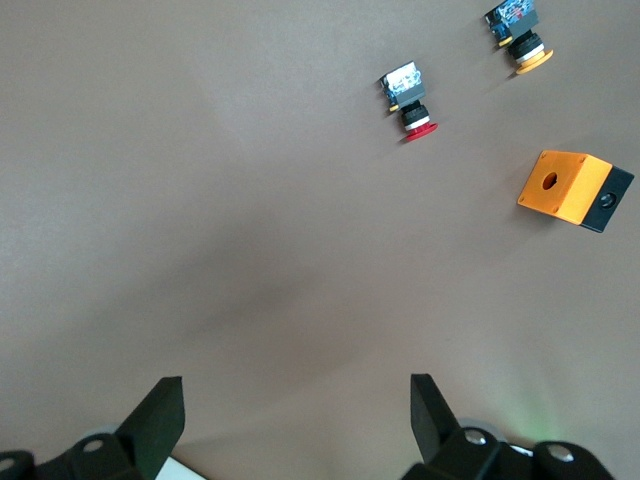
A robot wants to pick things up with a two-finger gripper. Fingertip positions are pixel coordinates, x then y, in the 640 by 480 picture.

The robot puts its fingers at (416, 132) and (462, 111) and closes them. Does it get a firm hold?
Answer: No

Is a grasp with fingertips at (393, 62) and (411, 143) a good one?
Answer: Yes

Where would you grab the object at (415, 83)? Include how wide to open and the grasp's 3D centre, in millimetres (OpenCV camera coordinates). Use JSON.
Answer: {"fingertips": [[381, 114], [428, 92]], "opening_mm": 58, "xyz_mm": [92, -154, 432]}

